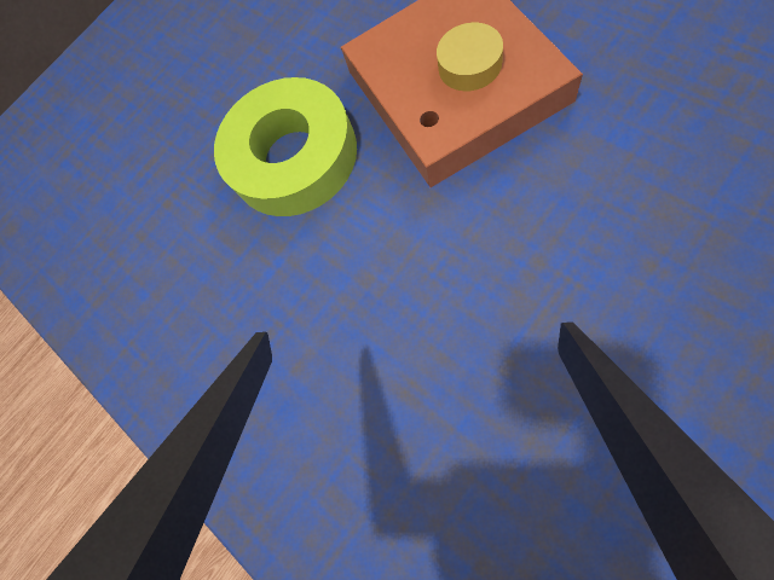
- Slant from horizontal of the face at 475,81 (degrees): 90
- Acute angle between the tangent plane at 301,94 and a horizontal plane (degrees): 0
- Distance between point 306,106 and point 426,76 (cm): 6.1
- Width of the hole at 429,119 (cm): 0.9
